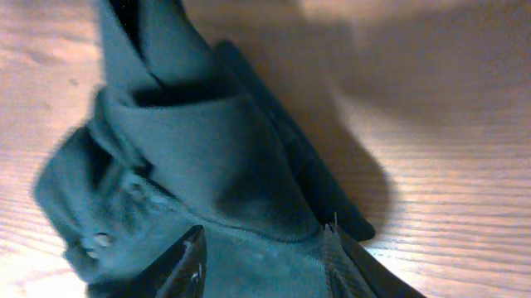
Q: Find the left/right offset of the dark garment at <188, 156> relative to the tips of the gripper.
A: Left by 3.3 cm.
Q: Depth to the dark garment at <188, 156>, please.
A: ~12.0 cm.
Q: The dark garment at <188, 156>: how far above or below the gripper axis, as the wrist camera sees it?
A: Up by 1.8 cm.
